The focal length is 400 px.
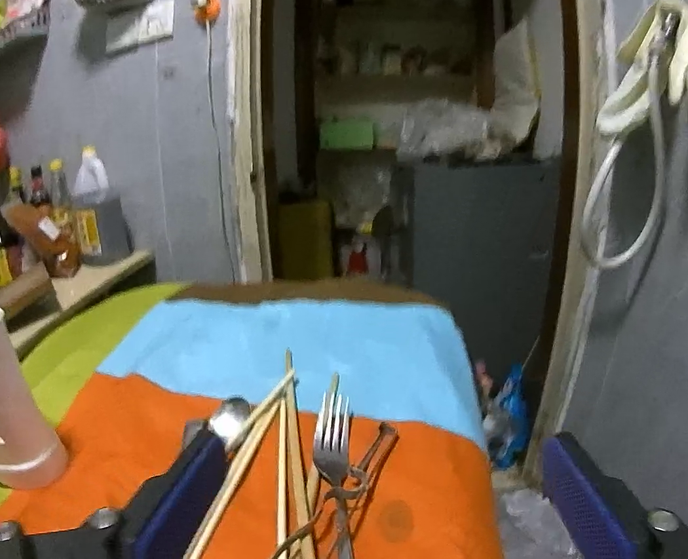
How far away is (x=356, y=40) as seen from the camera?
175.3 centimetres

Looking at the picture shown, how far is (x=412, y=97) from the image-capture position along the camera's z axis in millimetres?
1855

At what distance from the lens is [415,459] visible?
24.3 centimetres

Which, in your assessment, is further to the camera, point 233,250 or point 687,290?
point 233,250

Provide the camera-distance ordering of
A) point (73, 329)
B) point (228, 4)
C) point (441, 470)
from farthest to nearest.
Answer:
1. point (228, 4)
2. point (73, 329)
3. point (441, 470)

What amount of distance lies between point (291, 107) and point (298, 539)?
1921mm

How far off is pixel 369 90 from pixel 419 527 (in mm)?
1986

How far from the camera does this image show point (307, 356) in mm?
365

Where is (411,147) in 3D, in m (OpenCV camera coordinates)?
(0.200, -0.408, 1.177)

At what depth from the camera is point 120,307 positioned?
50.4 cm

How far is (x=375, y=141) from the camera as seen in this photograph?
1838 millimetres

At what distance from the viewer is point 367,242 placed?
5.982ft

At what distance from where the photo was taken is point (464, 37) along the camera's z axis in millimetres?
1684

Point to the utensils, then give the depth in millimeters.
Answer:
[312, 490], 219 millimeters

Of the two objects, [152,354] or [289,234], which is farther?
[289,234]

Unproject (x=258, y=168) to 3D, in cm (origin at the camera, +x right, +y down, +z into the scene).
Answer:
(-17.7, -22.8, 79.5)

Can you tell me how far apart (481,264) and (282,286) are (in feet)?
2.59

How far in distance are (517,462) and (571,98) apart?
103.3 centimetres
